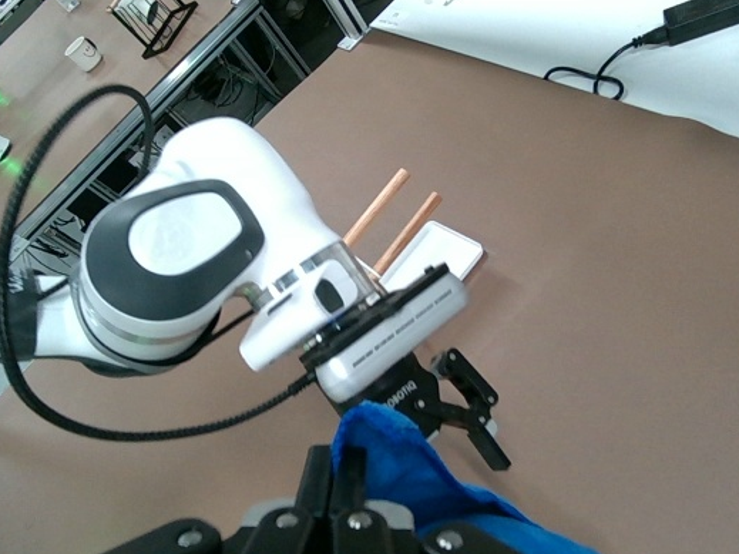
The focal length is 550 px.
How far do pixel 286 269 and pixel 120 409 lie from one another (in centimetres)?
70.7

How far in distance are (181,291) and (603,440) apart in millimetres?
419

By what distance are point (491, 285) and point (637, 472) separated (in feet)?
0.875

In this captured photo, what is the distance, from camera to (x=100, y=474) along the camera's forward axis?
0.859 m

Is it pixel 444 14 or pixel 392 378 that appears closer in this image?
pixel 392 378

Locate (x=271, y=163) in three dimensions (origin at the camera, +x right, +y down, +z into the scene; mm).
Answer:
(-67, -77, 375)

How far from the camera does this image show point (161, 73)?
5.579 ft

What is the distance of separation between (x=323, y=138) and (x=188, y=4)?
1.199 metres

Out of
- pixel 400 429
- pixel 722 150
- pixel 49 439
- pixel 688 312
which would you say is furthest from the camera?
pixel 49 439

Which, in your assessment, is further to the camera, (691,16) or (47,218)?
(47,218)

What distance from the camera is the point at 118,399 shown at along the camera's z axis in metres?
0.936

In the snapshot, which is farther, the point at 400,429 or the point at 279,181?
the point at 279,181

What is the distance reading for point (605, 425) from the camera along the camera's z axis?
530 millimetres

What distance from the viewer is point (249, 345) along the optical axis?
0.360m

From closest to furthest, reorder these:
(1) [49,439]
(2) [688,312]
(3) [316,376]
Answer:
1. (3) [316,376]
2. (2) [688,312]
3. (1) [49,439]

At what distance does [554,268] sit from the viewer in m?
0.650

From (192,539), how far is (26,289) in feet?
1.062

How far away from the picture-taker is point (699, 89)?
2.244 feet

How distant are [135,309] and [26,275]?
120 millimetres

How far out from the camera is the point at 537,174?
2.422 ft

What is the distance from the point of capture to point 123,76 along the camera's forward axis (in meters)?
1.877

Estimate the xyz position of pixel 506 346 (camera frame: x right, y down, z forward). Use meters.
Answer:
(0.156, 0.080, 0.627)

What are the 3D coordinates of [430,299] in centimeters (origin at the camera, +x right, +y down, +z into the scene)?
(4.0, 1.5, 35.7)
